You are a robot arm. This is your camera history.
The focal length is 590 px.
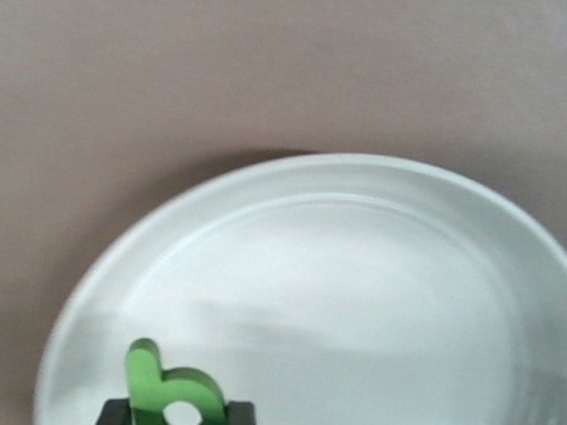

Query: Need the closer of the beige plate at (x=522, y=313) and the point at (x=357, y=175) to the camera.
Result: The point at (x=357, y=175)
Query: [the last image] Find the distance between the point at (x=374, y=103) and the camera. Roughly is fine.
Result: About 8 inches
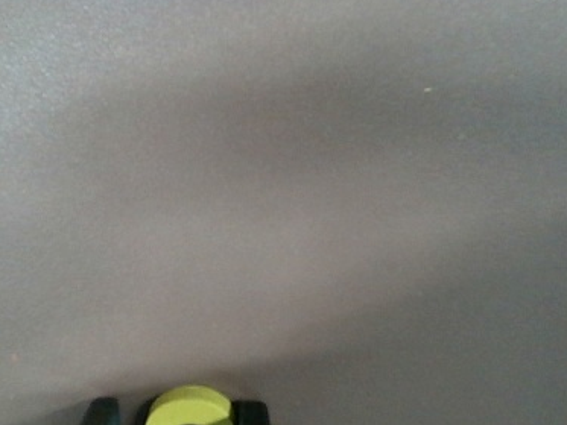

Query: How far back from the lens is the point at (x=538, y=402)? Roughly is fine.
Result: About 6 inches
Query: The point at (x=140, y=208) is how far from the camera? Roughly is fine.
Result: About 6 inches
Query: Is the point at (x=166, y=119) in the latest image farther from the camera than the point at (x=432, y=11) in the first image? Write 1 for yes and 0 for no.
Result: 0
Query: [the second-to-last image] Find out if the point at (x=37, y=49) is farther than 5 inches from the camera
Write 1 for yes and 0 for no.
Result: 1
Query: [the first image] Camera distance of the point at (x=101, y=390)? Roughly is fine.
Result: About 8 inches
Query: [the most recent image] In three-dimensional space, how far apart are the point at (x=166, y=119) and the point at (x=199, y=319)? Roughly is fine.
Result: About 2 inches
